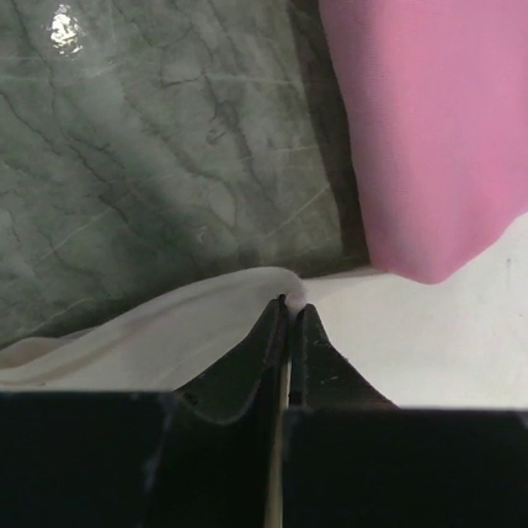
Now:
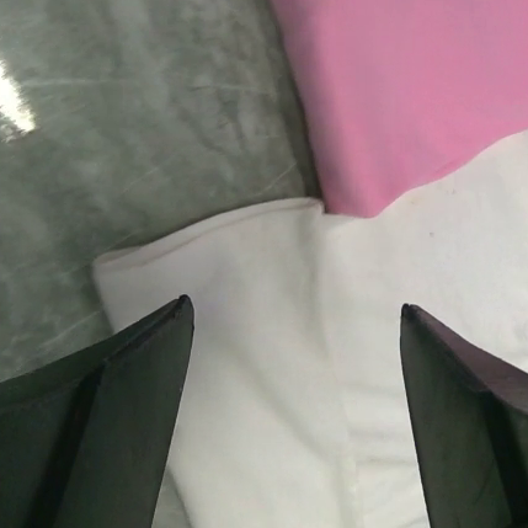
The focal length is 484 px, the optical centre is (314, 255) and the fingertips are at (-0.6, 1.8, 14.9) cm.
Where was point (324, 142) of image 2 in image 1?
[372, 171]
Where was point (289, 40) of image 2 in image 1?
[327, 1]
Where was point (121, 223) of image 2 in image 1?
[56, 292]
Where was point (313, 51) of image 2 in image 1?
[366, 29]
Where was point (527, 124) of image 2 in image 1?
out of view
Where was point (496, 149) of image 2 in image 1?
out of view
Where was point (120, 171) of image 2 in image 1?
[48, 220]
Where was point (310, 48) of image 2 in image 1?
[360, 28]
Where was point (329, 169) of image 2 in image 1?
[376, 211]
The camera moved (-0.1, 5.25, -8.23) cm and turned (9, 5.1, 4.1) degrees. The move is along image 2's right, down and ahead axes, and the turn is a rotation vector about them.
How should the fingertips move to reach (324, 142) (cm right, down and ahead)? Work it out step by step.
Same point in image 1: (372, 171)
Lens distortion: small
With the camera's turn undone = (372, 171) rotated by (-9, -5.1, -4.1) degrees = (325, 246)
Parallax in y = 246 − 142 = 104 px
Pixels from centre = 246 − 255 = -9 px
Depth = (focal length × move down − pixels from centre × move ahead) ÷ parallax = (484 × 5.25 − (-9) × (-8.23)) ÷ 104 = (2541 − 74.07) ÷ 104 = 2466.93 ÷ 104 = 23.7 cm
Right of the camera = (x − centre x) × depth ÷ focal length = (324 − 314) × 23.7 ÷ 484 = 0.5 cm
Down from the camera = (y − centre y) × depth ÷ focal length = (142 − 255) × 23.7 ÷ 484 = -5.5 cm
From the fingertips = (right, down, depth) − fingertips = (0.5, -5.5, 23.7) − (-0.6, 1.8, 14.9) = (1.1, -7.3, 8.8) cm
Between the fingers? no
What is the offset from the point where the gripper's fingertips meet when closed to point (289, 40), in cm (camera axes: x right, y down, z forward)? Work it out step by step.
Same point in image 1: (327, 1)
Lens distortion: small
With the camera's turn undone = (327, 1) rotated by (-9, -5.1, -4.1) degrees = (270, 92)
Parallax in y = 92 − 40 = 52 px
Pixels from centre = 92 − 255 = -163 px
Depth = (focal length × move down − pixels from centre × move ahead) ÷ parallax = (484 × 5.25 − (-163) × (-8.23)) ÷ 52 = (2541 − 1341.49) ÷ 52 = 1199.51 ÷ 52 = 23.1 cm
Right of the camera = (x − centre x) × depth ÷ focal length = (289 − 314) × 23.1 ÷ 484 = -1.2 cm
Down from the camera = (y − centre y) × depth ÷ focal length = (40 − 255) × 23.1 ÷ 484 = -10.3 cm
From the fingertips = (right, down, depth) − fingertips = (-1.2, -10.3, 23.1) − (-0.6, 1.8, 14.9) = (-0.6, -12.1, 8.2) cm
Between the fingers? no
